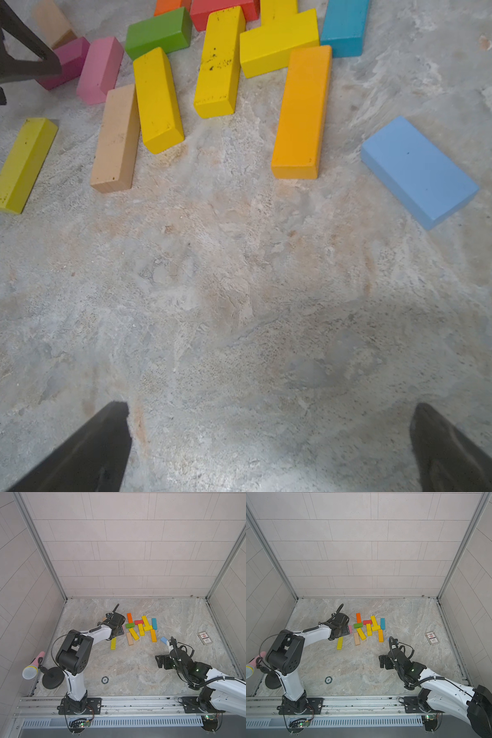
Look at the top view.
For alignment with the light blue block at (418, 171), would you move the gripper left or right? Reply in plain English.

The light blue block at (418, 171)? right.

Forward gap along the gripper's axis between gripper tips and the light blue block at (418, 171)? Give it in cm. Reply in plain English.

10.0 cm or so.

Using the camera on the wrist, should the hand be nudged up or down to point right at the light blue block at (418, 171)? Reply in plain English.

Move the hand up.

